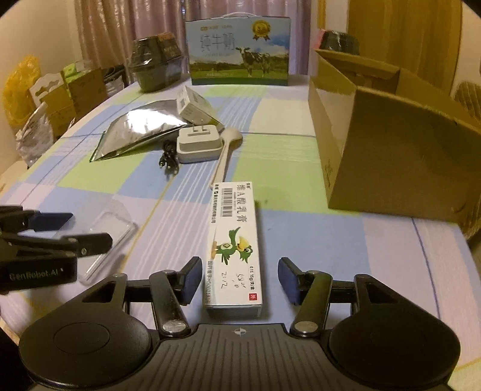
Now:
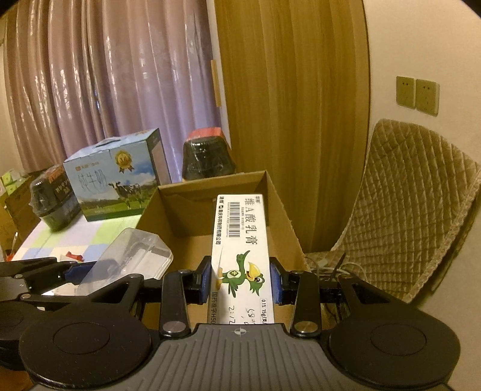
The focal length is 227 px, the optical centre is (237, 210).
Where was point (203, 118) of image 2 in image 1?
[292, 41]
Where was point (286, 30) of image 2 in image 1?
out of view
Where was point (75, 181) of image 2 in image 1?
[194, 41]
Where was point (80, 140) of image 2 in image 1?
hidden
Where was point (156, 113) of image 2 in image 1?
hidden
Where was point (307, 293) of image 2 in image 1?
on the gripper
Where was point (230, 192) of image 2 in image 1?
[372, 74]
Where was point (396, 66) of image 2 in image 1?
out of view
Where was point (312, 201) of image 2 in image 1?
hidden
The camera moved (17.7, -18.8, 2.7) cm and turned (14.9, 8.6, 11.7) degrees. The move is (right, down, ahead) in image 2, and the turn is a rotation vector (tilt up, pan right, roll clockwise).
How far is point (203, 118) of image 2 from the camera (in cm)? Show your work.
Match in image 1: (292, 41)
Lens distortion: too large to triangulate
Depth by eye ≈ 128.4 cm
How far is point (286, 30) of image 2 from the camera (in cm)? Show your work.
Match in image 1: out of view, so can't triangulate
Depth by eye ≈ 47.4 cm
